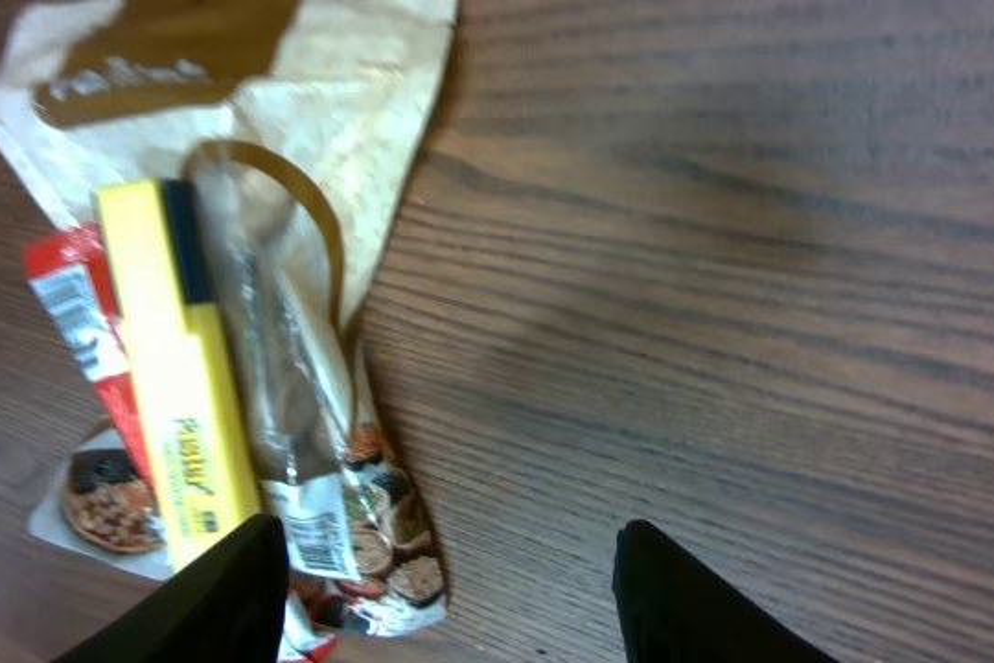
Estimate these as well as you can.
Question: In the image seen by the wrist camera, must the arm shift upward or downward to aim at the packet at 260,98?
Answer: Up, in the camera frame.

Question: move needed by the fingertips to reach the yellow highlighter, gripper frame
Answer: Travel 7.3 cm left, 0.5 cm up and 6.6 cm forward.

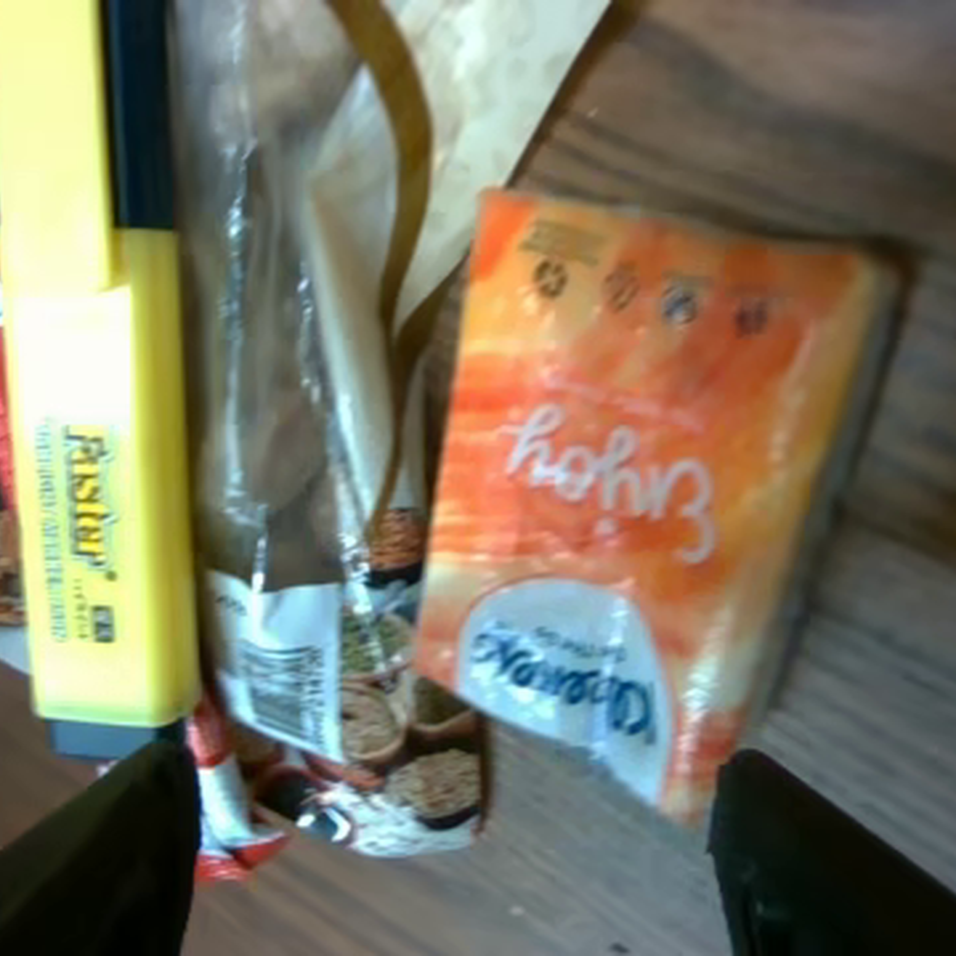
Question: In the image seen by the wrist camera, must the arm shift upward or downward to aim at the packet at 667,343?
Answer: Up, in the camera frame.

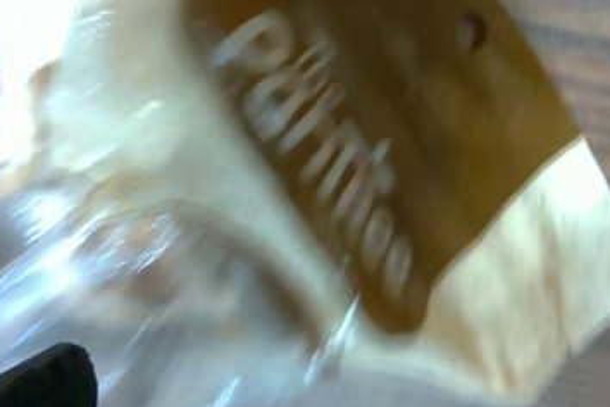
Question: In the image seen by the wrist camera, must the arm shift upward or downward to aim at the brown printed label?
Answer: Up, in the camera frame.

